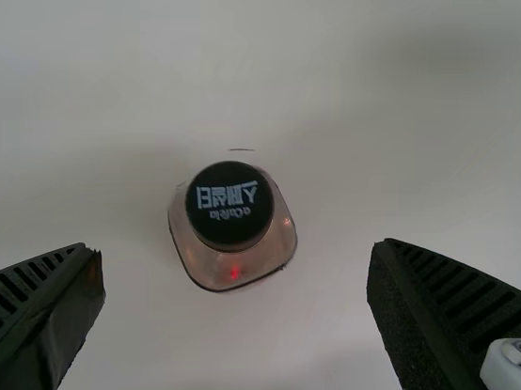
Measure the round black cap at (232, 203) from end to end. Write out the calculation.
Actual size ≈ 3.6 cm
Endpoints: (187, 213), (271, 196)
Apparent size = √((271 - 187)² + (213 - 196)²) = 86 px
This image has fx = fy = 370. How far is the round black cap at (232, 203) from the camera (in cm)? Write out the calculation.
Distance from the camera = focal length × actual size / apparent size = 370 × 3.6 / 86 = 15.5 cm
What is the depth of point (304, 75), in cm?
36.3
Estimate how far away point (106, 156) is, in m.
0.333
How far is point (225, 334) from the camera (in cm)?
30.4
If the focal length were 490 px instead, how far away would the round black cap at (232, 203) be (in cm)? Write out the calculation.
Distance from the camera = focal length × actual size / apparent size = 490 × 3.6 / 86 = 20.5 cm
